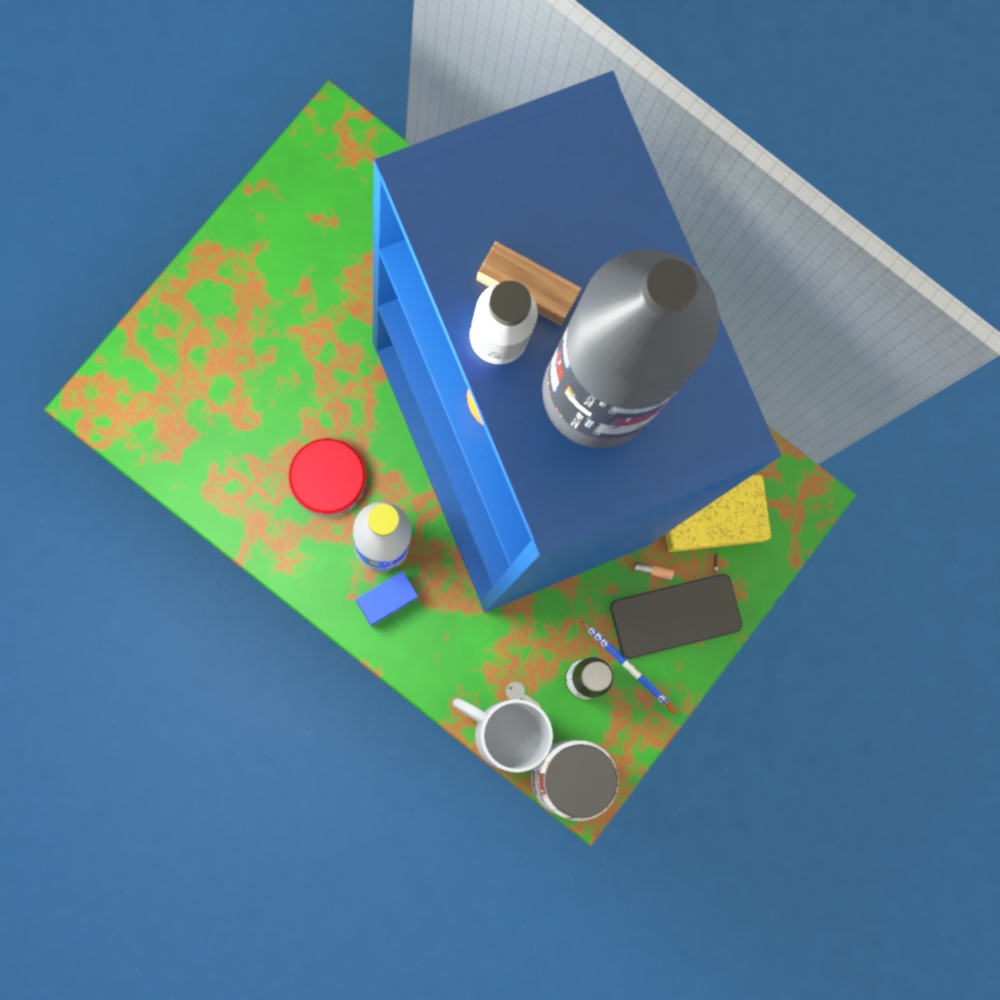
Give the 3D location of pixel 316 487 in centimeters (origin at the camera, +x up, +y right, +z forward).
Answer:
(1.4, -20.1, 184.5)

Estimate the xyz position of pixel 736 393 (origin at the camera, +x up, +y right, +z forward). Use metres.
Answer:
(0.082, 0.182, 1.293)

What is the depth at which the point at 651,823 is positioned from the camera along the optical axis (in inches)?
97.55

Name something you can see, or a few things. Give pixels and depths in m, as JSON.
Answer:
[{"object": "jar", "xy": [575, 780], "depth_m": 1.734}, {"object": "battery", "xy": [653, 570], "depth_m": 1.886}]

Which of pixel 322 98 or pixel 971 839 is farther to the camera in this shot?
pixel 971 839

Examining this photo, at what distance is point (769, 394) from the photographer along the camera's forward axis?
2417 millimetres

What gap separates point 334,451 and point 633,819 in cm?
89.9

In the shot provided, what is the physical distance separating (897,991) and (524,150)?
163.2 cm

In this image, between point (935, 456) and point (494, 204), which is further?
point (935, 456)

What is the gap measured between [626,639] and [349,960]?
2.703 ft

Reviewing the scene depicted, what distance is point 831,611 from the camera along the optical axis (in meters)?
2.542

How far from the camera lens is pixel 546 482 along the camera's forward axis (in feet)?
4.174

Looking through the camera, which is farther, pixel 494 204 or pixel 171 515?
pixel 171 515

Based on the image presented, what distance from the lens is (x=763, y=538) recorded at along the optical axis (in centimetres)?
187.2

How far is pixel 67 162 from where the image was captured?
254.7cm

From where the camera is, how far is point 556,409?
4.066ft

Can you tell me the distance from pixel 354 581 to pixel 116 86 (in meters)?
1.091

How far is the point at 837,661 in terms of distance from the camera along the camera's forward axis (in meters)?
2.532
